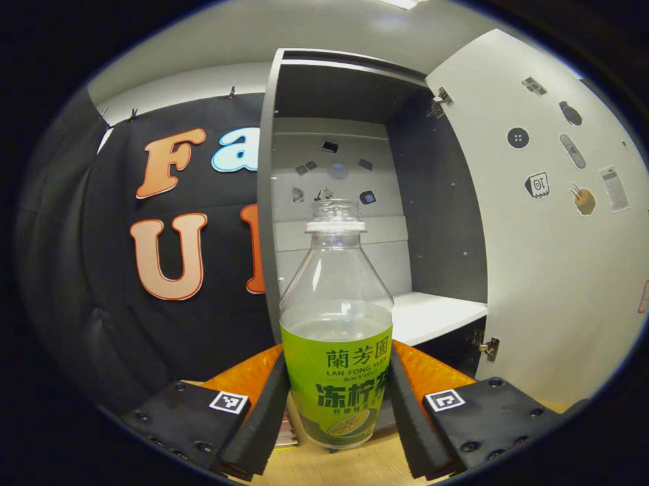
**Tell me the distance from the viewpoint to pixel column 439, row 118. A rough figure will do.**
35 centimetres

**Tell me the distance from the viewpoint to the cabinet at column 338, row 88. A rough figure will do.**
39 centimetres

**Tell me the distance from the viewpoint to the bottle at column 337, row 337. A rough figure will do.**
9 centimetres

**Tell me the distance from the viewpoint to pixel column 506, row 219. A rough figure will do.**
25 centimetres

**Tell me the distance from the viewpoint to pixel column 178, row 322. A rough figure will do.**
55 centimetres

